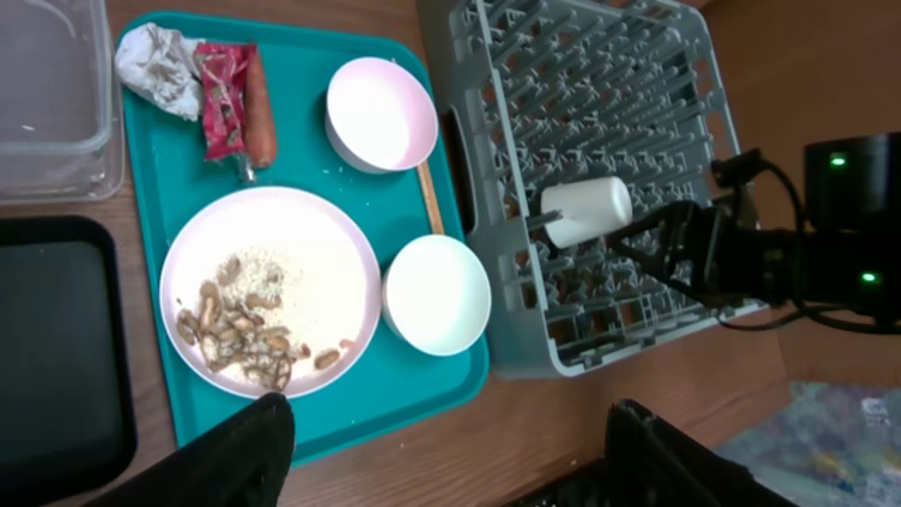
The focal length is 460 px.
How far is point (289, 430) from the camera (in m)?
0.096
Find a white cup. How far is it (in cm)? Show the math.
Pixel: (593, 202)
Opposite edges: (579, 182), (595, 237)
Apparent span = sqrt((595 - 579)**2 + (237 - 182)**2) = 57 px
Physical span ~ 6.1 cm
Depth = focal length * physical span / apparent span = 460 * 6.1 / 57 = 49.2 cm
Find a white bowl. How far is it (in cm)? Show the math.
Pixel: (437, 289)
Opposite edges: (392, 261), (483, 328)
Apparent span = sqrt((483 - 392)**2 + (328 - 261)**2) = 113 px
Physical span ~ 11.8 cm
Depth = focal length * physical span / apparent span = 460 * 11.8 / 113 = 48.0 cm
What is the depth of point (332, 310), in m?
0.430
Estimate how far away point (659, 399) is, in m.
0.666
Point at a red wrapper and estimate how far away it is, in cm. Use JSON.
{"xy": [220, 58], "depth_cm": 40.6}
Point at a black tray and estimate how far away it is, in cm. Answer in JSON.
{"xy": [66, 420], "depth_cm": 32.6}
